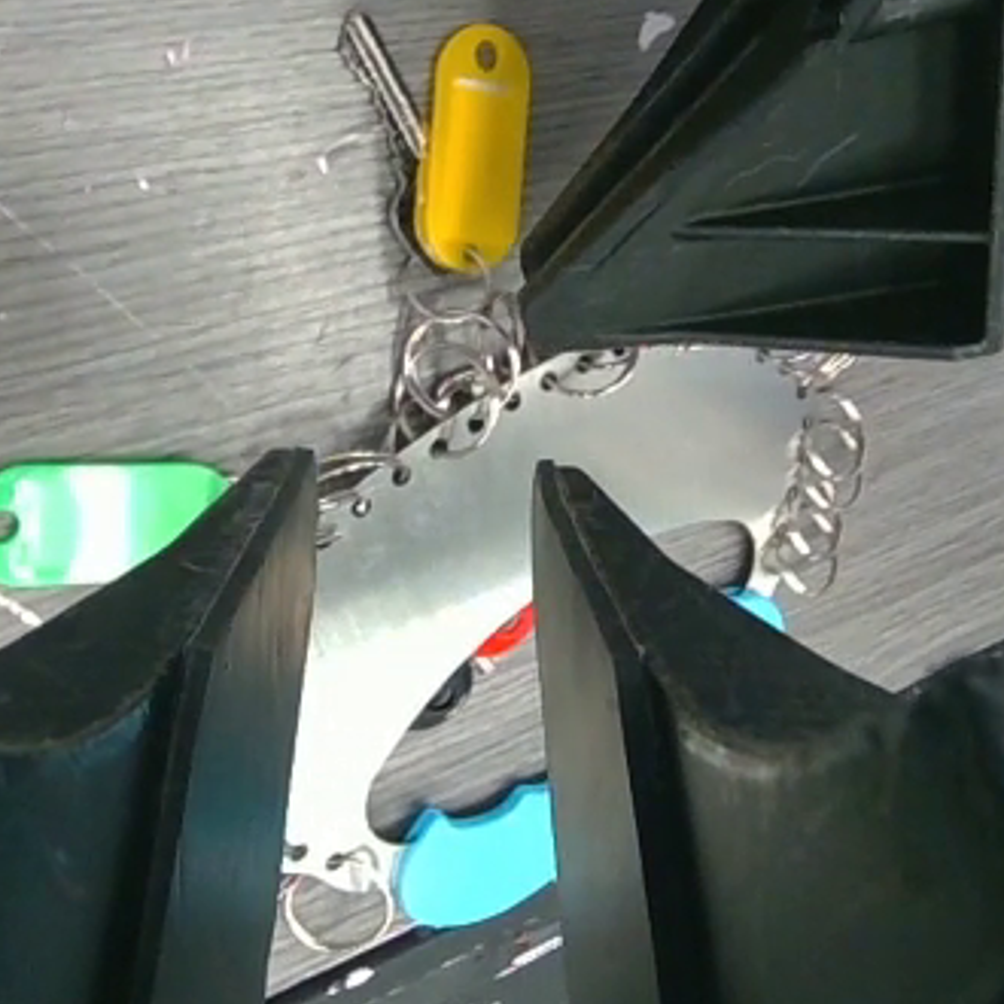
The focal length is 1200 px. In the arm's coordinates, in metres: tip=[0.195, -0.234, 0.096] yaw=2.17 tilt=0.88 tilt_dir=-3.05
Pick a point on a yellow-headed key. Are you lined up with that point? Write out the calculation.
Yellow-headed key: at (479, 111)
Where the gripper would land if it went straight down: (192, 377)
Gap right in the picture ≈ 0.056 m
Gap up in the picture ≈ 0.050 m
Picture right, in the arm's axes = (cos(yaw), sin(yaw)) = (cos(2.17), sin(2.17)) = (-0.564, 0.826)
Picture up, in the arm's axes = (-sin(yaw), cos(yaw)) = (-0.826, -0.564)
Move = gap right × picture right + gap up × picture up = 0.056 × (-0.564, 0.826) + 0.050 × (-0.826, -0.564) = (-0.073, 0.018) m
Goal = tip + move = (0.195, -0.234) + (-0.073, 0.018) = (0.122, -0.216) m
Length of the move = √((-0.073)² + 0.018²) = 0.075 m
Lined up (within 0.02 m)? 0.075 ≥ 0.02, so no
